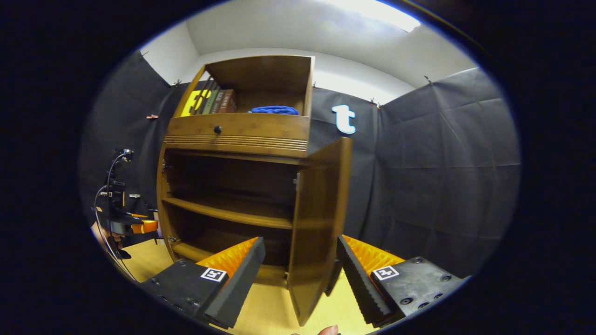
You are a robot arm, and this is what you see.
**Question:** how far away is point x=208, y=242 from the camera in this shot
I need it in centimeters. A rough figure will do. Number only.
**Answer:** 61

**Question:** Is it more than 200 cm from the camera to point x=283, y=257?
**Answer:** No

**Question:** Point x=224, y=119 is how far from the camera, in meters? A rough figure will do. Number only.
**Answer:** 0.41

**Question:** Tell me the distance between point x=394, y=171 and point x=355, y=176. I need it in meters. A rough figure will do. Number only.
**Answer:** 0.30

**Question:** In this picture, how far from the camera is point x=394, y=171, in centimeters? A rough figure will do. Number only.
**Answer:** 90

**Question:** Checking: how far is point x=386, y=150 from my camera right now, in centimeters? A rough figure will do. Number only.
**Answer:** 100

